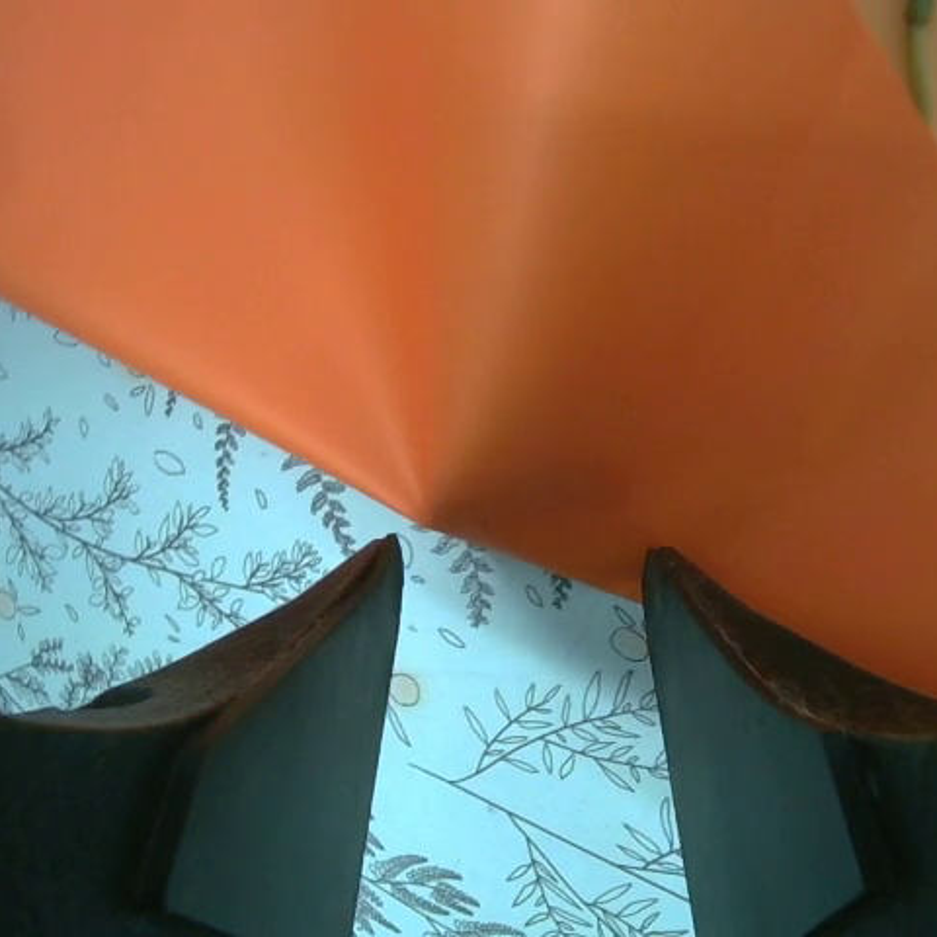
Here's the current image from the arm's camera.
remaining gripper advance to the paper located at [637, 274] (meters): 0.038
the paper located at [637, 274] horizontal side vs hand: right
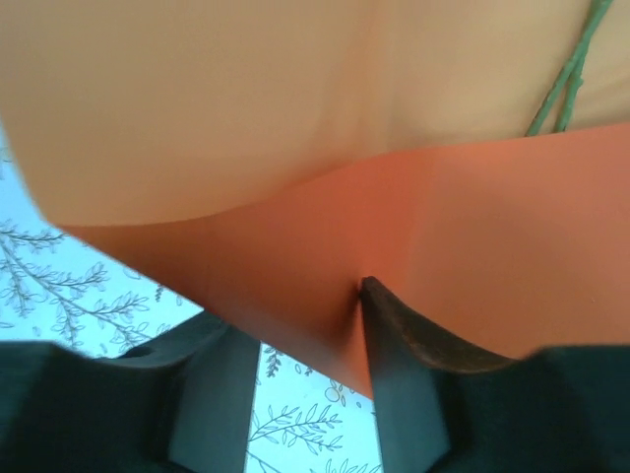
remaining gripper advance to the fern-print cloth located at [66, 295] (meters): 0.026
the fern-print cloth horizontal side vs hand: left
